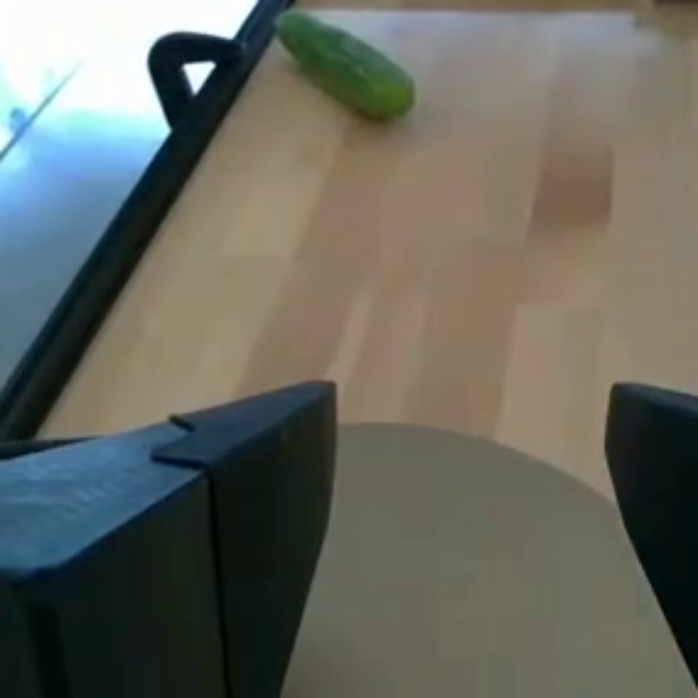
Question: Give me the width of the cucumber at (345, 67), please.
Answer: 4.6 cm

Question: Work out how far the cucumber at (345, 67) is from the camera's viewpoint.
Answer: 59.6 cm

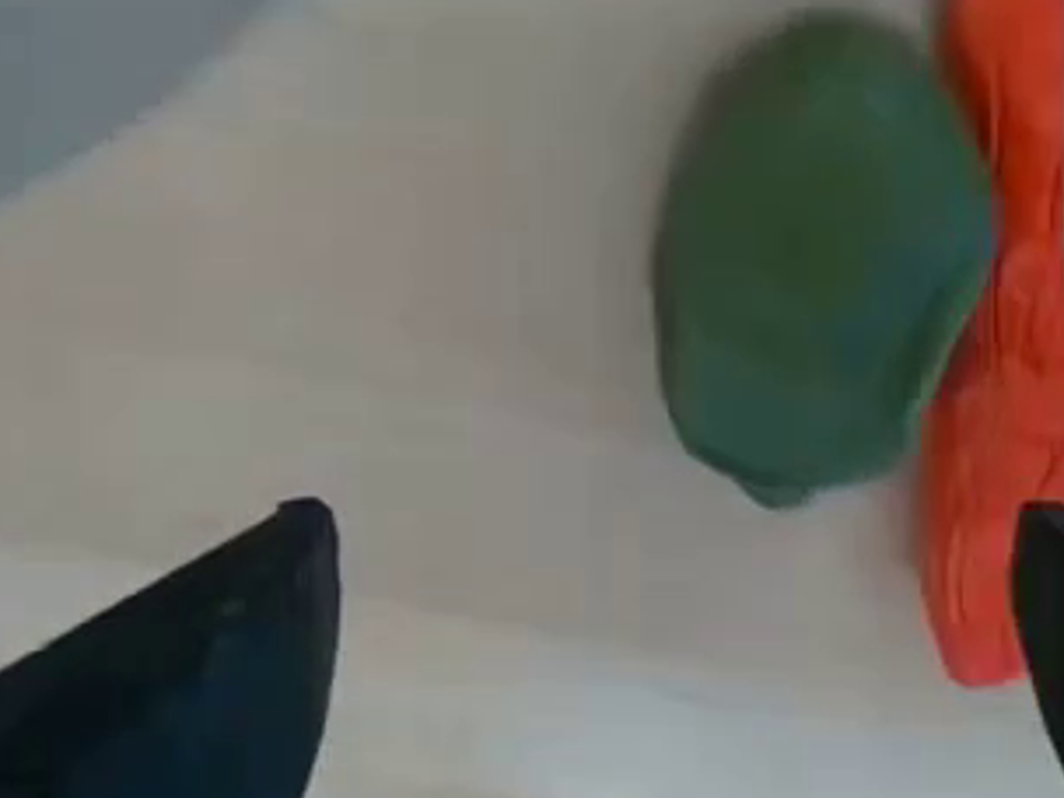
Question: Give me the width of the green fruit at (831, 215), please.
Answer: 4.3 cm

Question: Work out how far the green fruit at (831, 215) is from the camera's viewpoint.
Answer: 14.7 cm

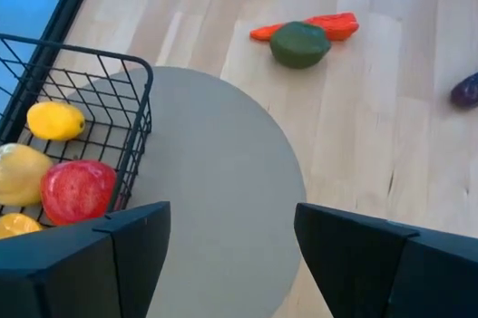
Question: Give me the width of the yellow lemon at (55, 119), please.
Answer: 4.5 cm

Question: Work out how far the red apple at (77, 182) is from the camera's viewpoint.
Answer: 30.4 cm

